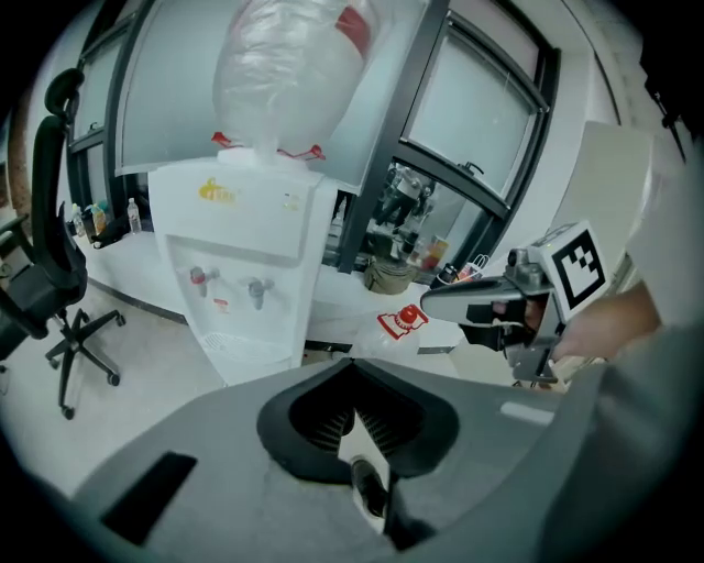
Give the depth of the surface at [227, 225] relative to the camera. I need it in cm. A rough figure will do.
About 19 cm.
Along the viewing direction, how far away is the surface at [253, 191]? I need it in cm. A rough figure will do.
17 cm.
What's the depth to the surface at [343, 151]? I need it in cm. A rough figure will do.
64 cm, roughly.
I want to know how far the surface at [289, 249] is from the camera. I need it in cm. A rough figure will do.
22 cm, roughly.
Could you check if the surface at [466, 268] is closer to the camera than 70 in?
yes
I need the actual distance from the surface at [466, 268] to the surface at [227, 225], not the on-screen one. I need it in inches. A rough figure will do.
It comes to 45 in.
